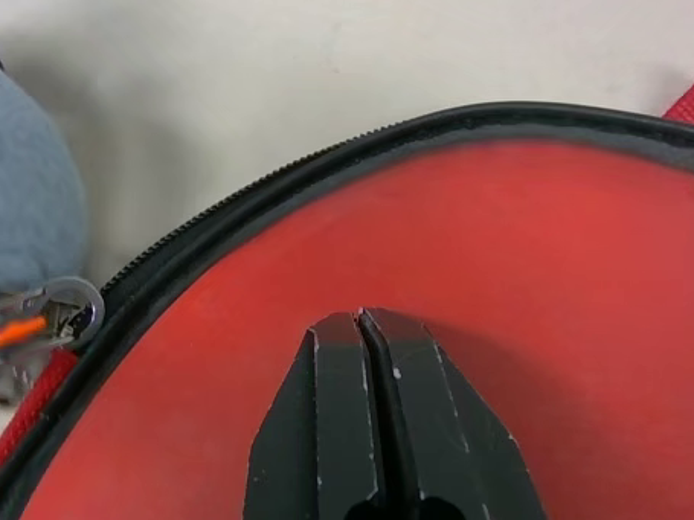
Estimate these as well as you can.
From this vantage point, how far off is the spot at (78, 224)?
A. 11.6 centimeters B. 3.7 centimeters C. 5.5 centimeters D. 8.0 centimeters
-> A
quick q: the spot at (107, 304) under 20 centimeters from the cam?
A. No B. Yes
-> B
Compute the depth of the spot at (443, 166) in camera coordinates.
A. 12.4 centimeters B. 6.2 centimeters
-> A
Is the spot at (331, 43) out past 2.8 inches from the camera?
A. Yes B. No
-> A
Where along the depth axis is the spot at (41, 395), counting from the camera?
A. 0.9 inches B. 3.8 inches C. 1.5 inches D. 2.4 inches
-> B
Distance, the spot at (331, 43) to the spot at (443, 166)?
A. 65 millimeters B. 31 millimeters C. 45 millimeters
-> A
